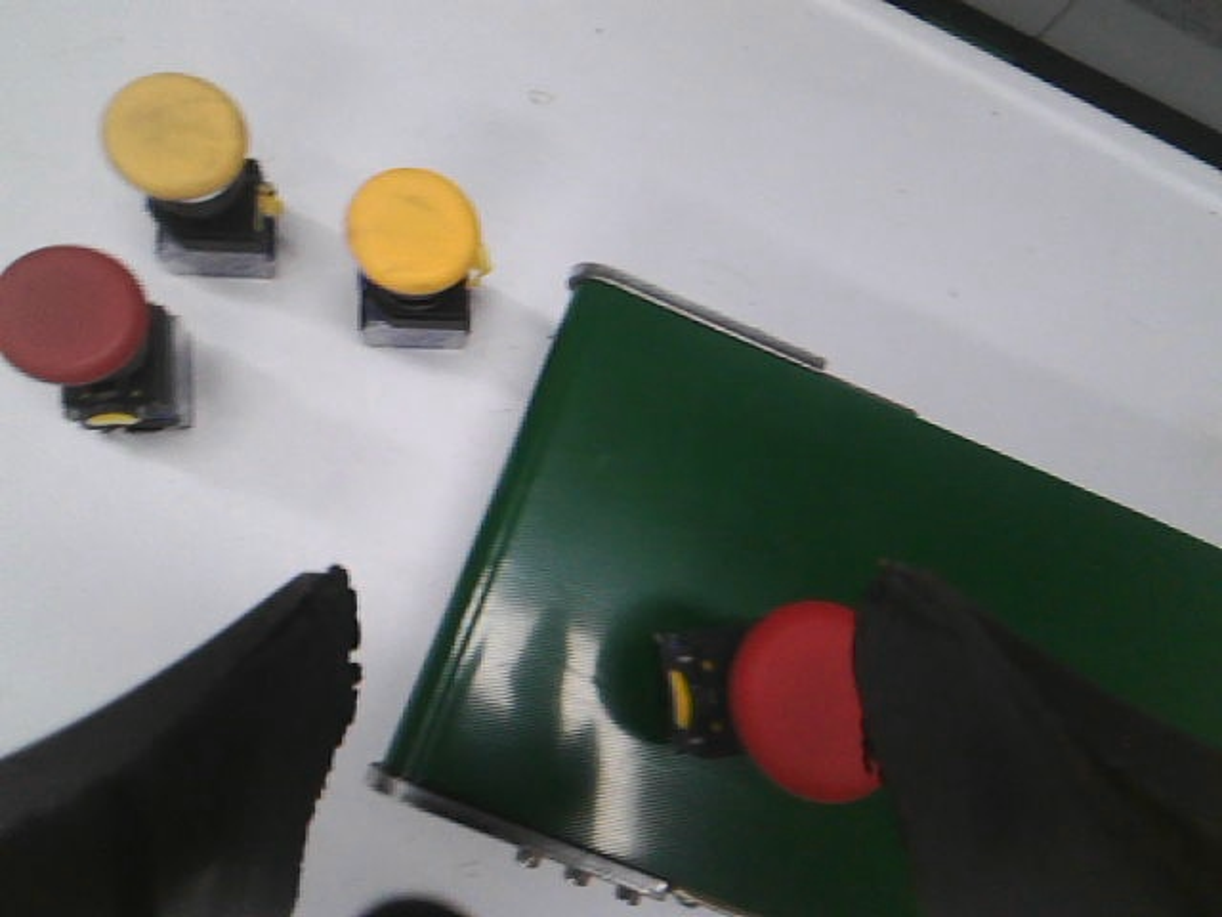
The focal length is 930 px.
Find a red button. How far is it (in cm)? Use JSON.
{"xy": [73, 310], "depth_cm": 24.4}
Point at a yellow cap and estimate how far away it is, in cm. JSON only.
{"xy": [172, 125], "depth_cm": 26.0}
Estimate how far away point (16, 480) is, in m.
0.301
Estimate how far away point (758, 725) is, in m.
0.204
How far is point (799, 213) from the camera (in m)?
0.379
